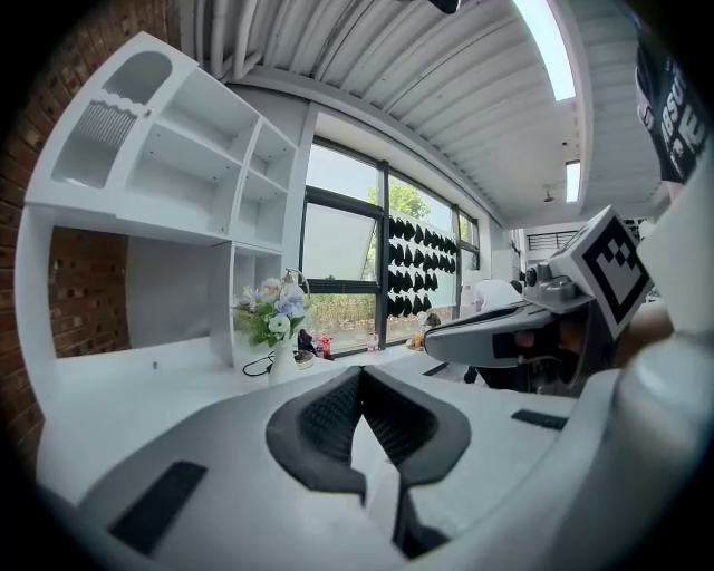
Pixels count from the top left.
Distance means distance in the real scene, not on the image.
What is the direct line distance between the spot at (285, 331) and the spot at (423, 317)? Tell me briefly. I'd say 2.26 m.
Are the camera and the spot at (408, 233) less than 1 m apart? nope
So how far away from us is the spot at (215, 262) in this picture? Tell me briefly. Close to 0.60 m.
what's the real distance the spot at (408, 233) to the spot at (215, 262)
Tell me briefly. Approximately 2.04 m.
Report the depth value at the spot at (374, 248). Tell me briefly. Its depth is about 1.87 m.
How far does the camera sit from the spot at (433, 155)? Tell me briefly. I'd estimate 1.80 m.
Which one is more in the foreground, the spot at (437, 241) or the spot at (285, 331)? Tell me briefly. The spot at (285, 331) is closest.
